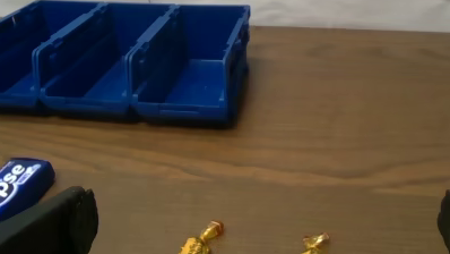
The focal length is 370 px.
Operator: If the gripper swept sideways toward the blue pack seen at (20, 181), which of its sides, left or right, would the gripper reach first, as seen from the camera?
Robot: right
Operator: Moving sideways at a steady speed, the blue three-part tray seen at (74, 57) would exit the picture slowest by heading which way, right or left?
Robot: right
